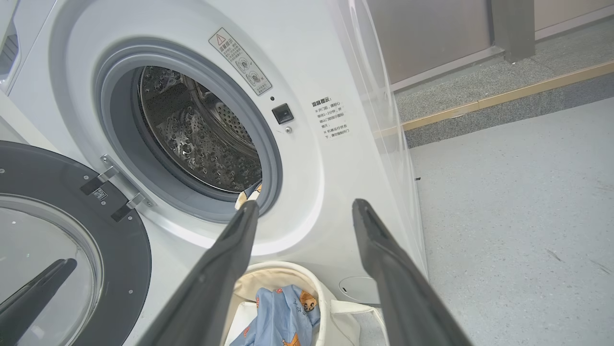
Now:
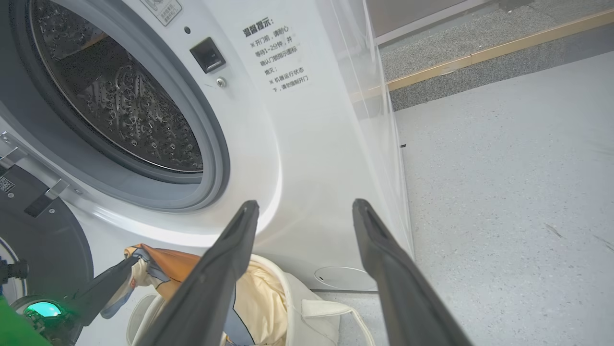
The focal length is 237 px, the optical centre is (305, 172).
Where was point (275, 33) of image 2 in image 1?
[331, 105]
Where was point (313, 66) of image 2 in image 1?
[353, 124]
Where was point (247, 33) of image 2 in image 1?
[314, 105]
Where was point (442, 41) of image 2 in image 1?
[452, 87]
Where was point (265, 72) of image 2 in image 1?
[322, 126]
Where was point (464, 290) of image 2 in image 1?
[473, 306]
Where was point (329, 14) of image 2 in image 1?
[363, 94]
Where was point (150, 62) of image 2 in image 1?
[244, 115]
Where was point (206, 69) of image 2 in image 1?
[280, 121]
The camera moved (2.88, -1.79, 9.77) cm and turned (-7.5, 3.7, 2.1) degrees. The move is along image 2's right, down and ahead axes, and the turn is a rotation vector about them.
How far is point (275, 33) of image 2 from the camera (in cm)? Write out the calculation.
Same point in image 1: (331, 105)
Lens distortion: small
With the camera's turn undone = (331, 105) rotated by (7.5, -3.7, -2.1) degrees = (313, 70)
Disparity in x = 313 - 275 = 38 px
Pixels from centre = 313 - 305 = 8 px
Depth = (focal length * move right - pixels from centre * move ahead) / disparity = (237 * 2.88 - 8 * 9.77) / 38 = (682.56 - 78.16) / 38 = 604.4 / 38 = 15.9 cm
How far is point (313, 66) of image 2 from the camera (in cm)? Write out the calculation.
Same point in image 1: (353, 124)
Lens distortion: small
With the camera's turn undone = (353, 124) rotated by (7.5, -3.7, -2.1) degrees = (336, 90)
Disparity in y = 90 - 66 = 24 px
Pixels from centre = 90 - 172 = -82 px
Depth = (focal length * move down - pixels from centre * move ahead) / disparity = (237 * (-1.79) - (-82) * 9.77) / 24 = (-424.23 - (-801.14)) / 24 = 376.91 / 24 = 15.7 cm
